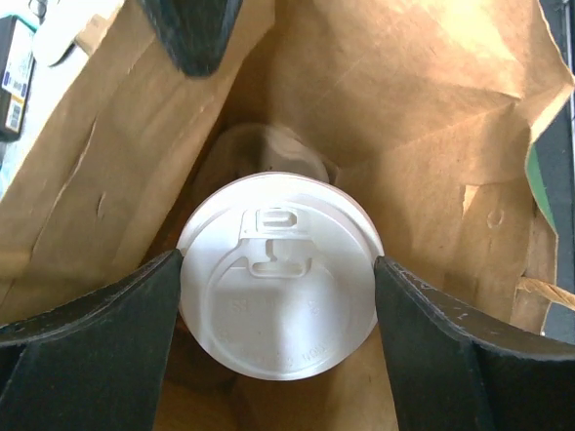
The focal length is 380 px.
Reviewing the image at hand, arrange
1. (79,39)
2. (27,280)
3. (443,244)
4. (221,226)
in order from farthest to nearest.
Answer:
(79,39) → (443,244) → (221,226) → (27,280)

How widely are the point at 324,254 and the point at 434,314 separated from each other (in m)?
0.06

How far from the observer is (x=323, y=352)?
0.495ft

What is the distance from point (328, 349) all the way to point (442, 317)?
2.89 inches

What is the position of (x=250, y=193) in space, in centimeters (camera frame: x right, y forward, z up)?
(-1.3, 13.8, 0.8)

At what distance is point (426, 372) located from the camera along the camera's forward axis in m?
0.09

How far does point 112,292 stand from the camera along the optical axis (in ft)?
0.34

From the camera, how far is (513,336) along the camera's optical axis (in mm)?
73

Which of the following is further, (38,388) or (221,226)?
(221,226)

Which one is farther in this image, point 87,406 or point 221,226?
point 221,226

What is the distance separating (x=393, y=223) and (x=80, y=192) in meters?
0.16

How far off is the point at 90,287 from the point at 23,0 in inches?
26.31

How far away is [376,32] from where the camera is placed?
0.16 metres

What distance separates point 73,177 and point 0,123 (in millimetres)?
578

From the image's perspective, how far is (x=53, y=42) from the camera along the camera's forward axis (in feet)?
1.90

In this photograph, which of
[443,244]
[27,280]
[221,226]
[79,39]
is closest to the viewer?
[27,280]

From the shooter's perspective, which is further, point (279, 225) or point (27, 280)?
point (279, 225)

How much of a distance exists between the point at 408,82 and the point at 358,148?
75mm

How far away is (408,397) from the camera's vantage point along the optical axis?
0.10 m

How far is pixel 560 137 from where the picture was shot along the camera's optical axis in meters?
0.31

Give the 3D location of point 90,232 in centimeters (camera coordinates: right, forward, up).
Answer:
(-5.8, 11.3, -0.5)

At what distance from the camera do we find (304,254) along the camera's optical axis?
14.2cm

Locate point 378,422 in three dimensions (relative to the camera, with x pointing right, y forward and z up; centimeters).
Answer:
(3.9, 16.1, -8.9)
